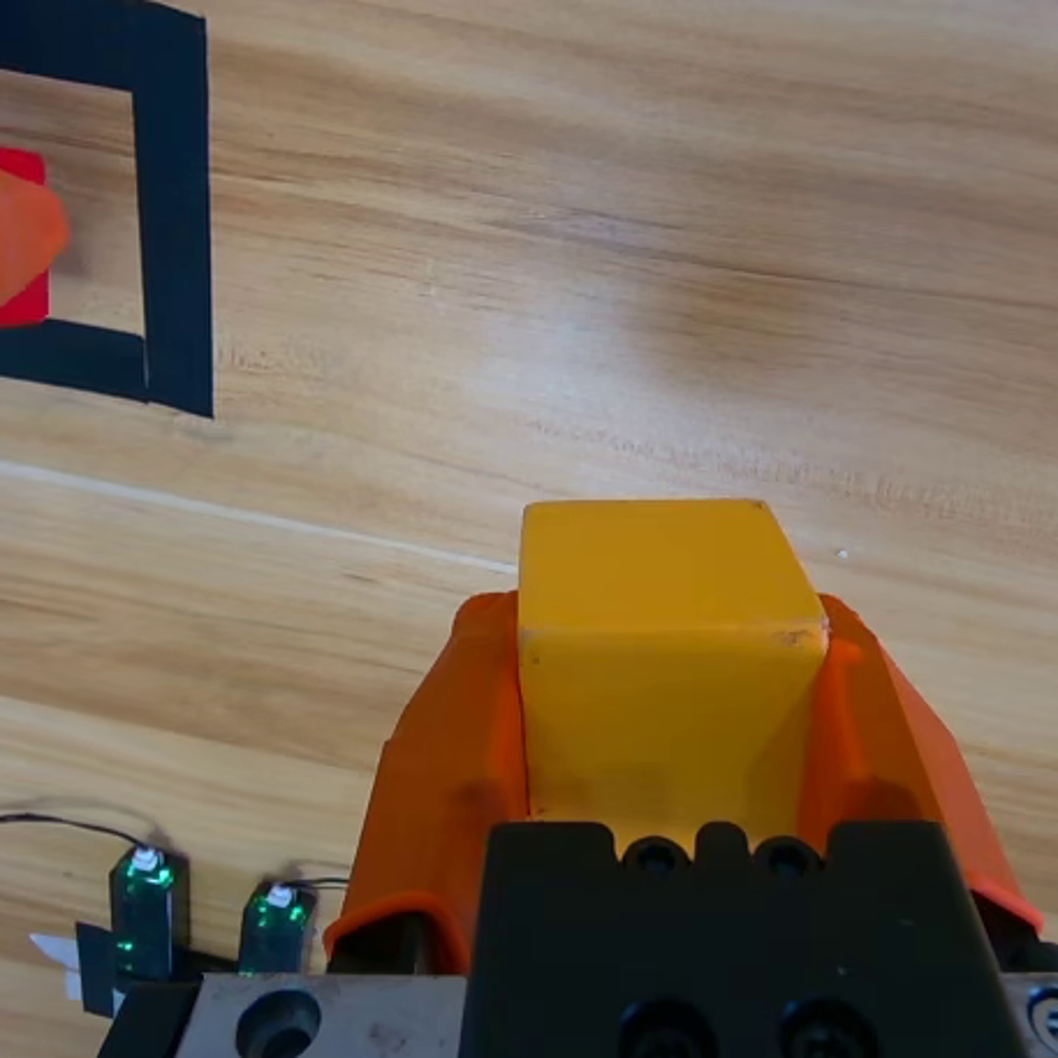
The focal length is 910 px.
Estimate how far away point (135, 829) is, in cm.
34.0
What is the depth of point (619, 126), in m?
0.218
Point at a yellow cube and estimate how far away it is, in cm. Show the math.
Pixel: (672, 614)
Opposite edges: (522, 674), (813, 674)
Size in the image = 813 - 522 = 291 px
True size ≈ 3.9 cm
Distance = focal length · true size / size in the image = 910 · 3.9 / 291 = 12.2 cm
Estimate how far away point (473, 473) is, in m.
0.262
